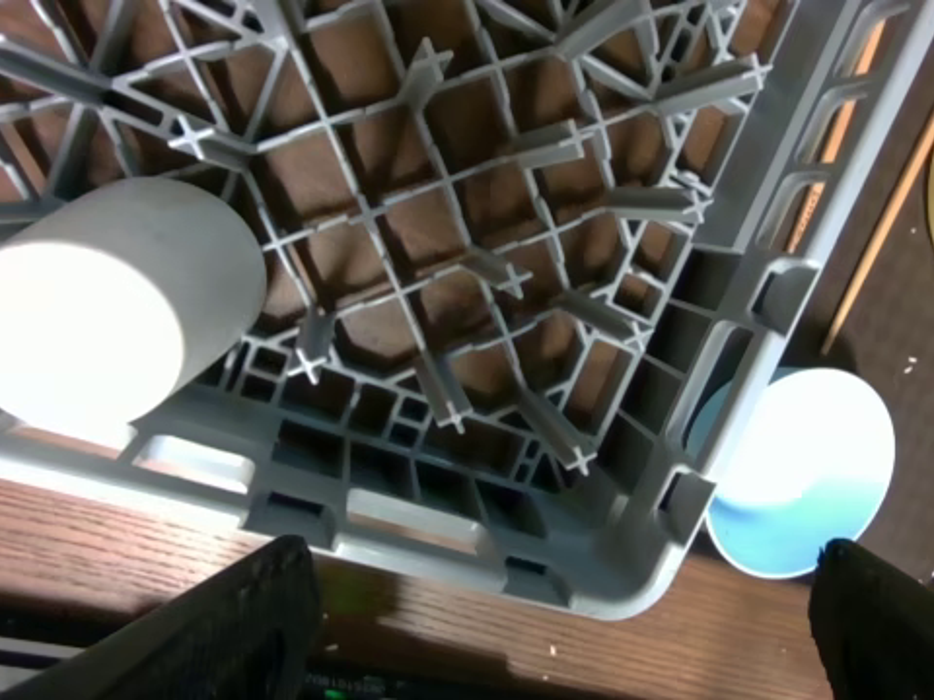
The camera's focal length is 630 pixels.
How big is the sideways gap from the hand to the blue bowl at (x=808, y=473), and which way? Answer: Right 152 millimeters.
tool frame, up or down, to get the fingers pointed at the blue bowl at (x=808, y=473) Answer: Down.
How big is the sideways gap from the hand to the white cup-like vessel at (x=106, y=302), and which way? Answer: Left 125 millimeters.
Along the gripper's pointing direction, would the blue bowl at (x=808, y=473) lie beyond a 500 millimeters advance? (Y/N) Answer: N.
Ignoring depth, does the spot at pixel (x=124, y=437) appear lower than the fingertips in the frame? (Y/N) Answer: N.
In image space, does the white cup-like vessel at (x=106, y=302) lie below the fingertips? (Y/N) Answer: N.
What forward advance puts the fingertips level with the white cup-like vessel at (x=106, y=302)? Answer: 91 millimeters.
